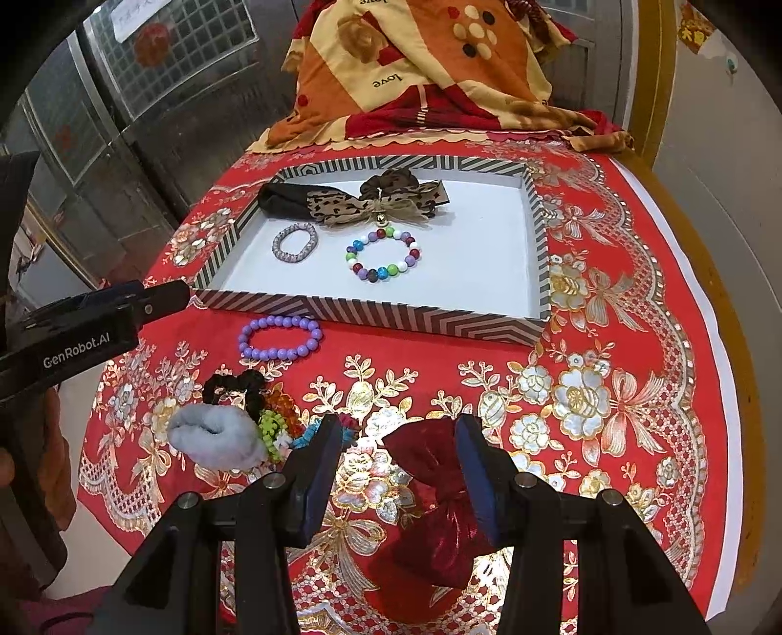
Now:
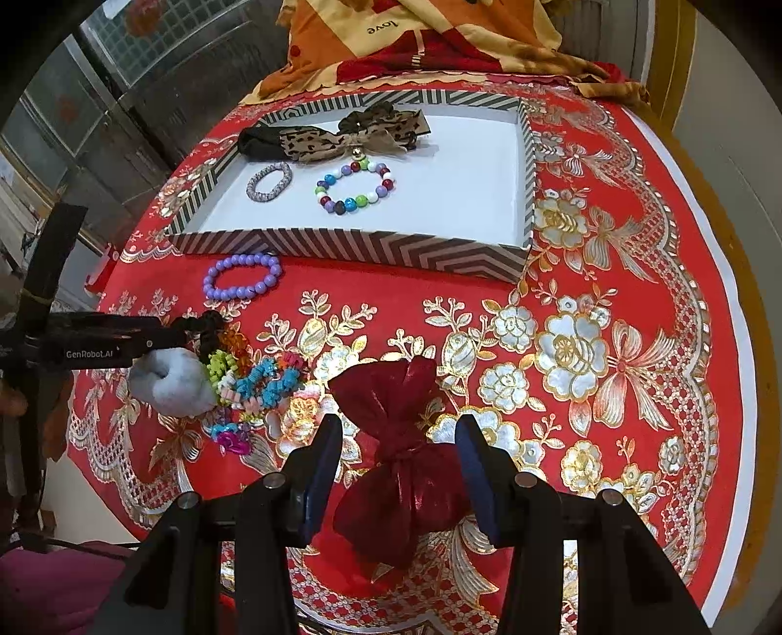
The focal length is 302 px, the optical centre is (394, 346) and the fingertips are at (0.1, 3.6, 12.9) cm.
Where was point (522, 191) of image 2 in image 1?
[534, 262]
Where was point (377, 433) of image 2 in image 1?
[430, 481]
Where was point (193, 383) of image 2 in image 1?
[249, 442]
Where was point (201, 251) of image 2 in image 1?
[231, 307]
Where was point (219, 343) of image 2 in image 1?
[264, 403]
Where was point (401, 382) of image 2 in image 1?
[447, 436]
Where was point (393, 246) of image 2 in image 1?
[433, 318]
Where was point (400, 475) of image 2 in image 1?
[454, 513]
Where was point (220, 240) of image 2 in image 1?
[256, 300]
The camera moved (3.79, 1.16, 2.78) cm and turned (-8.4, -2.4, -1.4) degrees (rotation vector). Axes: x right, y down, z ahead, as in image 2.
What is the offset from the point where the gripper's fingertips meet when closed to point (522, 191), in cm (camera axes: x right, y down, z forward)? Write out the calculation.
In image 1: (534, 262)
Lens distortion: too large to triangulate
Estimated depth ≈ 19.0 cm
Right of the camera ≈ 9.7 cm
Down from the camera ≈ -11.6 cm
From the fingertips = (right, down, depth) − fingertips = (9.7, -11.6, 19.0) − (0.1, 3.6, 12.9) = (9.6, -15.2, 6.1) cm
If I closed now, would that point be between the fingertips? no
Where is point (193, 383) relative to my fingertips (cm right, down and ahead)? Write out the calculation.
In image 1: (249, 442)
Lens distortion: too large to triangulate
Estimated depth ≈ 15.9 cm
Right of the camera ≈ -12.6 cm
Down from the camera ≈ 2.3 cm
From the fingertips = (right, down, depth) − fingertips = (-12.6, 2.3, 15.9) − (0.1, 3.6, 12.9) = (-12.7, -1.3, 3.0) cm
If I closed now, would that point be between the fingertips? no
